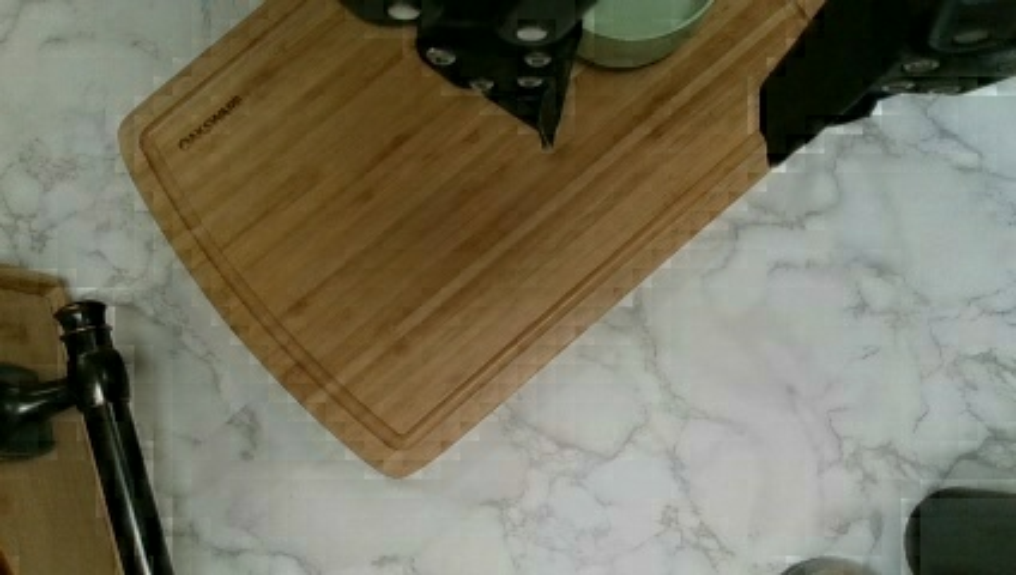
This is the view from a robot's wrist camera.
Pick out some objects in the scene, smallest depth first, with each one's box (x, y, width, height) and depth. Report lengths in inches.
1. black plastic object: [0, 364, 72, 96]; 14.8 in
2. black plastic object: [55, 302, 118, 273]; 14.9 in
3. wooden cutting board: [0, 266, 122, 309]; 15.4 in
4. wooden cutting board: [120, 0, 695, 477]; 18.2 in

